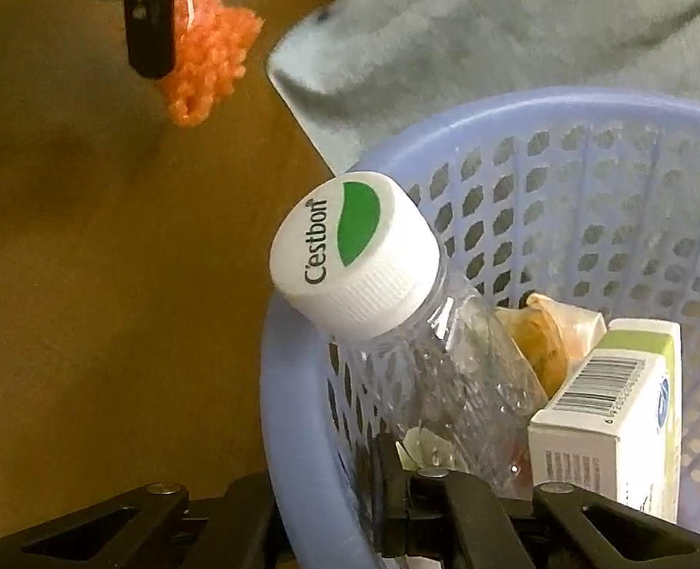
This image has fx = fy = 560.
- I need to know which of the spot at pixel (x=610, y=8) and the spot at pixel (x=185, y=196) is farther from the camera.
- the spot at pixel (x=610, y=8)
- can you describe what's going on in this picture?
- a bluish-purple plastic basket with a perforated side sits on a brown surface, holding a clear bottle, a small box with a barcode and some crumpled wrapping. black gripper parts reach in from the bottom edge, and a fuzzy orange-red thing and a grey cloth are near the top.
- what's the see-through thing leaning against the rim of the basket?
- it's a clear plastic bottle with its cap on.
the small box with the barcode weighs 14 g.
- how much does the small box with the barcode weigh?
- it weighs 14 g.
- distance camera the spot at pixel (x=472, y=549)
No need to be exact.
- 7 cm
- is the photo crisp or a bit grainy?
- it's a bit grainy and soft, though the main objects are still easy to make out.
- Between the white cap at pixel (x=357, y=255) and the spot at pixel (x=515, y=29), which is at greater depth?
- the spot at pixel (x=515, y=29)
